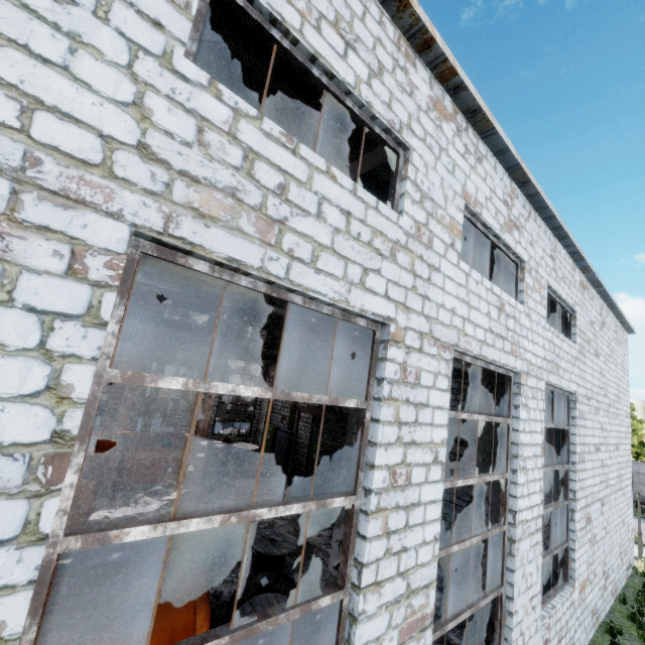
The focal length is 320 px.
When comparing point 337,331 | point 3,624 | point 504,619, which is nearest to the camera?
point 3,624

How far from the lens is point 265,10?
10.1 feet

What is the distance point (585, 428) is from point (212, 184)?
12.6 m

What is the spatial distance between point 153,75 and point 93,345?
2011 mm

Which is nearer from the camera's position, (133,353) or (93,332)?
(93,332)

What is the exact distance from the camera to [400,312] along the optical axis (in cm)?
420

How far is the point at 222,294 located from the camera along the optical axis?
375cm

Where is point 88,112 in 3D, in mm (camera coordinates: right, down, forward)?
(-1534, -1376, 2111)

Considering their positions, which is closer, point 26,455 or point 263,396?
point 26,455

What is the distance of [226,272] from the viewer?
9.29 ft

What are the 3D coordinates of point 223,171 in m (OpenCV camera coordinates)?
(-0.83, -1.26, 2.70)

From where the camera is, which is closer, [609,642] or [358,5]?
[358,5]

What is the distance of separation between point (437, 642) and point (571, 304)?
32.1 feet

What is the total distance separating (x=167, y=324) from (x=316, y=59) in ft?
61.3

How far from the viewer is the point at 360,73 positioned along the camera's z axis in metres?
3.90

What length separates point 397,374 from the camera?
4102 millimetres

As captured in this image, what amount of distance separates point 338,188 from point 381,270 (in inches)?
42.8

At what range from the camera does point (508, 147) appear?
20.3ft

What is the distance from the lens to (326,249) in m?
3.41

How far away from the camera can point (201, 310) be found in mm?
20781

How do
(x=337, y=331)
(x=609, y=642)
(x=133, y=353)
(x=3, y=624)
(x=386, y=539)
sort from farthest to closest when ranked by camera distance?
(x=133, y=353) → (x=609, y=642) → (x=337, y=331) → (x=386, y=539) → (x=3, y=624)

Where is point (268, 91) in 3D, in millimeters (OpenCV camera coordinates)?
(-995, -4267, 5949)

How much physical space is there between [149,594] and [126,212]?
236 inches
